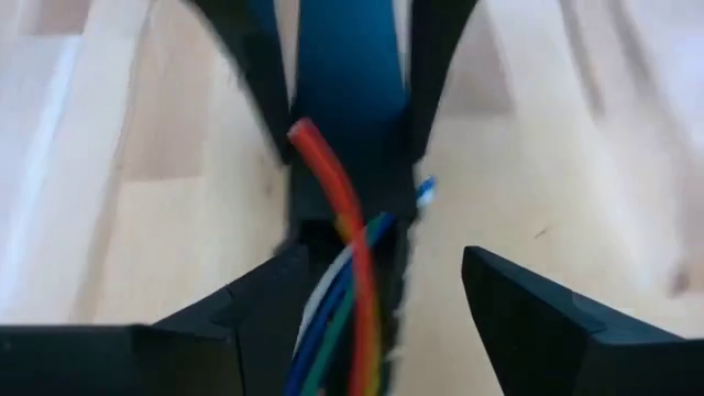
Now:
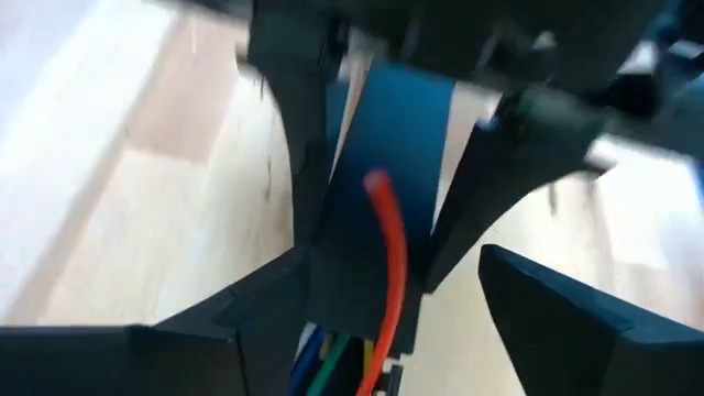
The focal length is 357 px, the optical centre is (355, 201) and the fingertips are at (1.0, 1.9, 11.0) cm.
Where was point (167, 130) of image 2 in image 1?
[156, 152]
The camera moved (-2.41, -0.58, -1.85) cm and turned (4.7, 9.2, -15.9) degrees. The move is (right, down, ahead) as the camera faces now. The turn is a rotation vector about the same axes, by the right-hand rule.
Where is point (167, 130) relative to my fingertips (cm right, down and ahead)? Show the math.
In image 1: (156, 152)
Lens distortion: small
With the camera's turn undone = (156, 152) rotated by (-4.7, -9.2, 15.9) degrees = (97, 112)
Shift in x = 97 − 167 = -70 px
Pixels from centre = 97 − 355 = -258 px
Depth = (focal length × move right − pixels from centre × move ahead) / shift = (357 × (-2.41) − (-258) × (-1.85)) / (-70) = (-860.37 − 477.3) / (-70) = -1337.67 / (-70) = 19.1 cm
Right of the camera = (x − centre x) × depth / focal length = (167 − 355) × 19.1 / 357 = -10.1 cm
Down from the camera = (y − centre y) × depth / focal length = (130 − 201) × 19.1 / 357 = -3.8 cm
From the fingertips = (right, down, depth) − fingertips = (-10.1, -3.8, 19.1) − (1.0, 1.9, 11.0) = (-11.1, -5.7, 8.1) cm
Between the fingers? no
